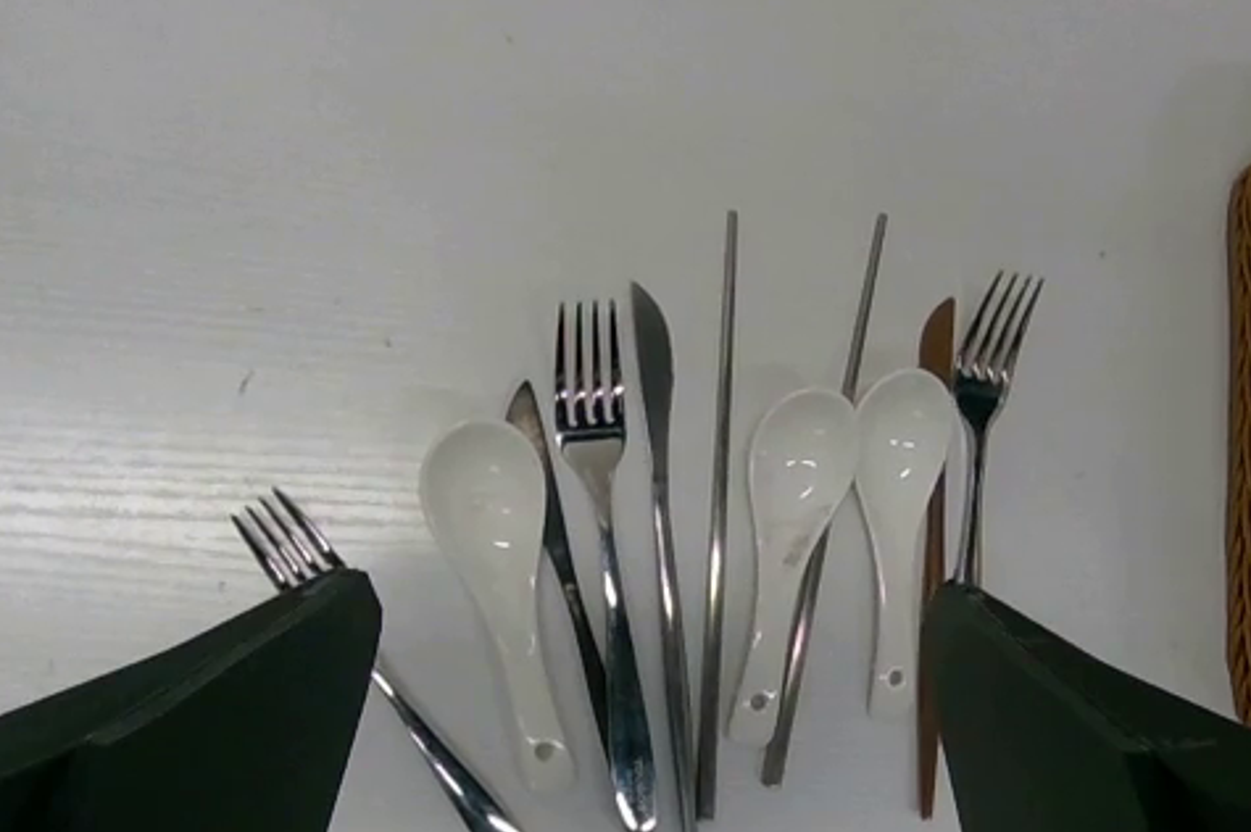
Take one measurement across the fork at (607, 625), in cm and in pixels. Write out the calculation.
Real span ≈ 18.8 cm
Opposite edges: (581, 306), (623, 820)
Span in the image = √((623 - 581)² + (820 - 306)²) = 516 px
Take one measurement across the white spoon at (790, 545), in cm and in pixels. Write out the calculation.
Real span ≈ 13.4 cm
Opposite edges: (762, 744), (812, 390)
Span in the image = √((812 - 762)² + (744 - 390)²) = 358 px
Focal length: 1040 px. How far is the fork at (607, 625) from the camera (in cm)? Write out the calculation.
Depth = focal length · real span / span in the image = 1040 · 18.8 / 516 = 37.9 cm
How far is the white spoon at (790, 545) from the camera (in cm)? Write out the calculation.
Depth = focal length · real span / span in the image = 1040 · 13.4 / 358 = 38.9 cm
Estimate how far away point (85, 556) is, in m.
0.335
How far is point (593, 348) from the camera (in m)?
0.385
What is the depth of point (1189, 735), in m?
0.087
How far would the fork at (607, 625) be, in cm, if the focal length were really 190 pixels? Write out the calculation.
Depth = focal length · real span / span in the image = 190 · 18.8 / 516 = 6.9 cm
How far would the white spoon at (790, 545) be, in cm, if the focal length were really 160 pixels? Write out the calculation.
Depth = focal length · real span / span in the image = 160 · 13.4 / 358 = 6.0 cm
